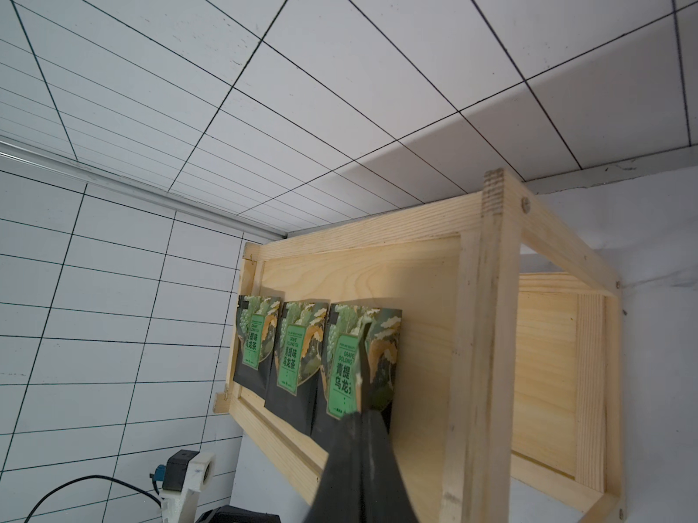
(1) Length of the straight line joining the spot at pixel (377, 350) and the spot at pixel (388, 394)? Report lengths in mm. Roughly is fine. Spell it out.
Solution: twenty-three millimetres
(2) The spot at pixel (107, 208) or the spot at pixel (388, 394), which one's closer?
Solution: the spot at pixel (388, 394)
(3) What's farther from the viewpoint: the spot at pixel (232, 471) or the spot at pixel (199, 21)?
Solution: the spot at pixel (232, 471)
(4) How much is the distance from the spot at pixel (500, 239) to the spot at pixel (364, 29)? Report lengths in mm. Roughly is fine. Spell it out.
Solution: one hundred eighty-six millimetres
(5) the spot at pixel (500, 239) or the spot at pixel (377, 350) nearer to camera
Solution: the spot at pixel (500, 239)
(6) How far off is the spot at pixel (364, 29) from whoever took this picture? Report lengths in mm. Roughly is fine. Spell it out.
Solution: two hundred fourteen millimetres
